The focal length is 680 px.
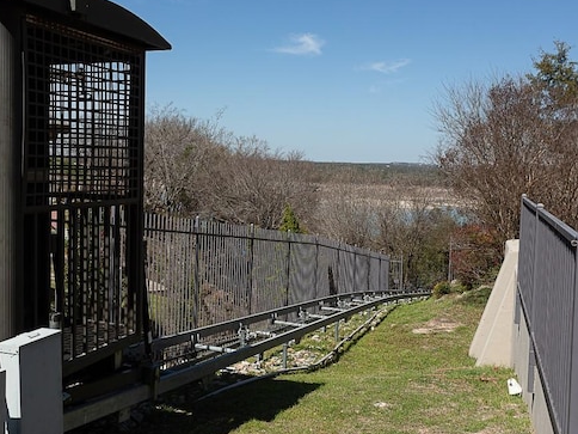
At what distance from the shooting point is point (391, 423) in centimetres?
668

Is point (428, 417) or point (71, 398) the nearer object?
point (71, 398)

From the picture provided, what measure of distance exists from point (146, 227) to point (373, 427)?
3841 mm

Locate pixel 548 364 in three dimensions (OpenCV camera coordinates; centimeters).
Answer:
(197, 112, 524)

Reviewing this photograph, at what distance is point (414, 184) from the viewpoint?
42190 millimetres

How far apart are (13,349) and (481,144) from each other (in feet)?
52.1

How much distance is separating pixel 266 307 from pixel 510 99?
10.1 meters

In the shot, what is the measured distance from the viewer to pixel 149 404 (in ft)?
23.6

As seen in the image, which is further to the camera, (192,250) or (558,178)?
(558,178)

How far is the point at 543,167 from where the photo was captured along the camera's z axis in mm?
17022

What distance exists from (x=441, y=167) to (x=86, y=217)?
592 inches

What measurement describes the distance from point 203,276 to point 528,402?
15.5 feet

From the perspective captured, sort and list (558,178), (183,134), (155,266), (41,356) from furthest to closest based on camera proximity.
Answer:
(183,134) → (558,178) → (155,266) → (41,356)

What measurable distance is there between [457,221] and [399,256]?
1325cm

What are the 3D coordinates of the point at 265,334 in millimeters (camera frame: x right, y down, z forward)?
(-335, 1678, 9688)

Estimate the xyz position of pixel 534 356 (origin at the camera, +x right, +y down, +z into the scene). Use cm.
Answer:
(227, 130, 640)

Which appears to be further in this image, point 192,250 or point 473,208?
point 473,208

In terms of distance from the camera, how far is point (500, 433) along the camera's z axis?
241 inches

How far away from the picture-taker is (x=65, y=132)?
549cm

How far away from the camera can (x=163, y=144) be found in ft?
92.5

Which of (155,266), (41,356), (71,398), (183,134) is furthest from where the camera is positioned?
(183,134)

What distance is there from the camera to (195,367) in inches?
284

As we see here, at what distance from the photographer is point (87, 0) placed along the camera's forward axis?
5286 millimetres
